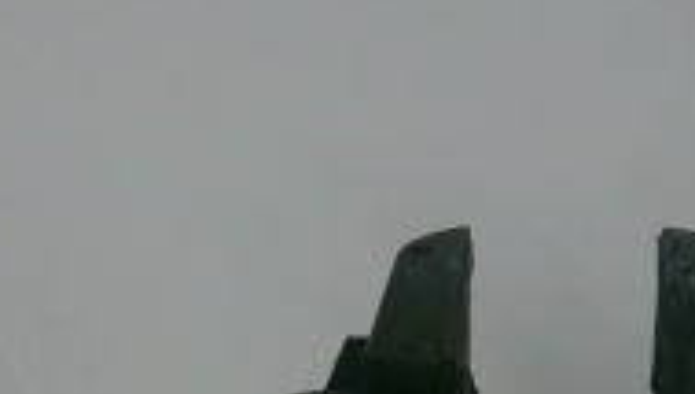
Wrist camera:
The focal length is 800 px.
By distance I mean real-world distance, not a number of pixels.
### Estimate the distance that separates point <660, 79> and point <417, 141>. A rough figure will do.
7 cm

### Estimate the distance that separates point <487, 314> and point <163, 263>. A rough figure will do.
8 cm

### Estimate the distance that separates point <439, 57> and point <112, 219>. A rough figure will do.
10 cm

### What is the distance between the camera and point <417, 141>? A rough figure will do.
21 cm

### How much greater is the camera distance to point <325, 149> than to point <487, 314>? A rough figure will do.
4 cm

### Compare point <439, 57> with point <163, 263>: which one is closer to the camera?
point <163, 263>

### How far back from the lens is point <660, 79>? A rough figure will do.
21 cm

